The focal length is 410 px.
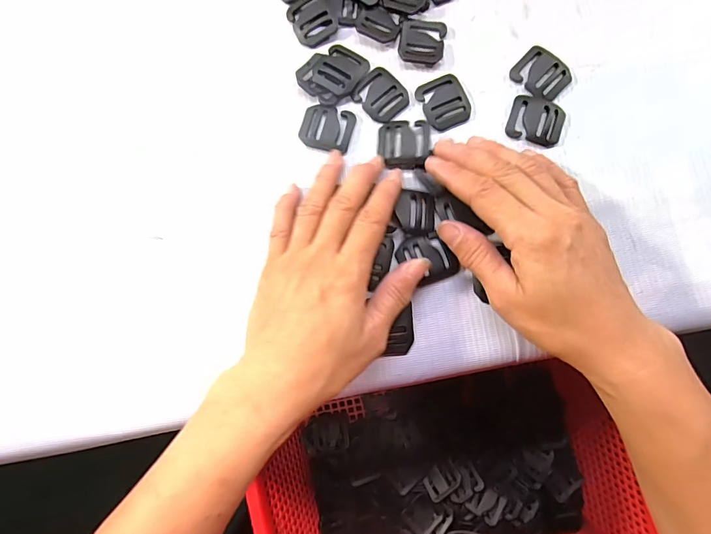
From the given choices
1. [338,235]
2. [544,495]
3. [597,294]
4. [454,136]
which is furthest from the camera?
[544,495]

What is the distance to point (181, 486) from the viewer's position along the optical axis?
20.0cm

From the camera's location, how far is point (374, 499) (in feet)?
1.254

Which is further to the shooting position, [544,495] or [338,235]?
[544,495]

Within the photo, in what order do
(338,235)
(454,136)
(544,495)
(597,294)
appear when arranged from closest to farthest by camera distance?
1. (597,294)
2. (338,235)
3. (454,136)
4. (544,495)

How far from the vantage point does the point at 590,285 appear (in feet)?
0.664

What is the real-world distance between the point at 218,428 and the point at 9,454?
274 millimetres

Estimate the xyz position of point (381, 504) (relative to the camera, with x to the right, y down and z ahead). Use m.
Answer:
(0.024, 0.221, 0.381)

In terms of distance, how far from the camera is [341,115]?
27.7cm

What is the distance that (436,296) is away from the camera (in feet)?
0.844

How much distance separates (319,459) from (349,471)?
0.103ft

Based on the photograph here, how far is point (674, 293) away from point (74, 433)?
1.761ft

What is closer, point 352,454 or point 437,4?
point 437,4

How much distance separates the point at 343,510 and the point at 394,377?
0.215 m

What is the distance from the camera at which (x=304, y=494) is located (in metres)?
0.383

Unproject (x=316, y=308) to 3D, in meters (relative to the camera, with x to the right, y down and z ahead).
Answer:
(-0.020, 0.022, 0.213)

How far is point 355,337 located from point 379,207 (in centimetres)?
7.8

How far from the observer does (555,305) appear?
0.670 ft

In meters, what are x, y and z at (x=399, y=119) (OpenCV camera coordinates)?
(0.030, -0.100, 0.277)

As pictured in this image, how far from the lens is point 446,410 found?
15.67 inches

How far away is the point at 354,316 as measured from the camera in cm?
21.9

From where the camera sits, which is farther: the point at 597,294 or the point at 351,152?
the point at 351,152

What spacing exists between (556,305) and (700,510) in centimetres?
12.1
